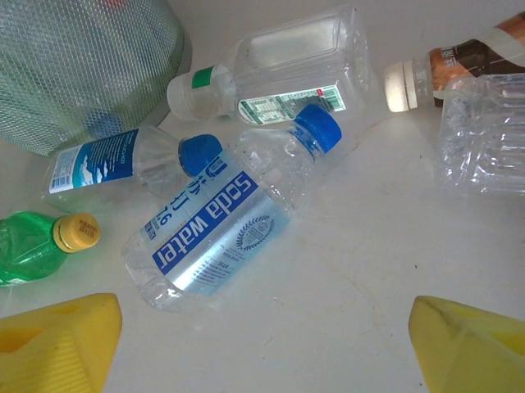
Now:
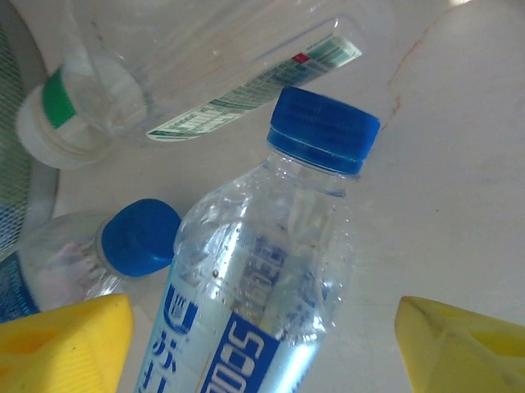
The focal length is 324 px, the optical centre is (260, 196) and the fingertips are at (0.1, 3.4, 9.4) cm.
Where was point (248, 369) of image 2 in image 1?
[236, 196]
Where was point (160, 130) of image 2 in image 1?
[246, 102]
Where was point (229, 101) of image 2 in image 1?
[282, 102]
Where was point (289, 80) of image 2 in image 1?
[312, 104]
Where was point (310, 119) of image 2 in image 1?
[315, 115]
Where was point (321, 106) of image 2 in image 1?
[322, 112]
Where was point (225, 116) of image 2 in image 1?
[276, 113]
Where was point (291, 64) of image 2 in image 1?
[315, 93]
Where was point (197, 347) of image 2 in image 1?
[216, 183]
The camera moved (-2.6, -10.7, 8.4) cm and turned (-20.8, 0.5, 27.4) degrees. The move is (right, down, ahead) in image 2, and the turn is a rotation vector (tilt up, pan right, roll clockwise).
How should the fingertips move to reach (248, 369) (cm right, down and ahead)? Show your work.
In image 1: (236, 196)
Lens distortion: small
Corrected for the turn = (236, 196) rotated by (20.8, -0.5, -27.4) degrees = (206, 91)
Shift in y = 91 - 369 = -278 px
Pixels from centre = 91 - 196 = -105 px
Depth = (focal length * move down - pixels from centre * move ahead) / shift = (324 * (-10.7) - (-105) * 8.4) / (-278) = (-3466.8 - (-882)) / (-278) = -2584.8 / (-278) = 9.3 cm
Right of the camera = (x - centre x) * depth / focal length = (248 - 260) * 9.3 / 324 = -0.3 cm
Down from the camera = (y - centre y) * depth / focal length = (369 - 196) * 9.3 / 324 = 5.0 cm
Offset = (right, down, depth) - fingertips = (-0.3, 5.0, 9.3) - (0.1, 3.4, 9.4) = (-0.4, 1.6, -0.1) cm
Between the fingers? maybe
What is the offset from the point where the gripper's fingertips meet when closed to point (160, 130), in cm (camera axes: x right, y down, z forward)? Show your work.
In image 1: (246, 102)
Lens distortion: small
Corrected for the turn = (246, 102) rotated by (20.8, -0.5, -27.4) degrees = (159, -20)
Shift in y = -20 - 130 = -150 px
Pixels from centre = -20 - 196 = -216 px
Depth = (focal length * move down - pixels from centre * move ahead) / shift = (324 * (-10.7) - (-216) * 8.4) / (-150) = (-3466.8 - (-1814.4)) / (-150) = -1652.4 / (-150) = 11.0 cm
Right of the camera = (x - centre x) * depth / focal length = (160 - 260) * 11.0 / 324 = -3.4 cm
Down from the camera = (y - centre y) * depth / focal length = (130 - 196) * 11.0 / 324 = -2.2 cm
Offset = (right, down, depth) - fingertips = (-3.4, -2.2, 11.0) - (0.1, 3.4, 9.4) = (-3.5, -5.6, 1.6) cm
Between the fingers? no
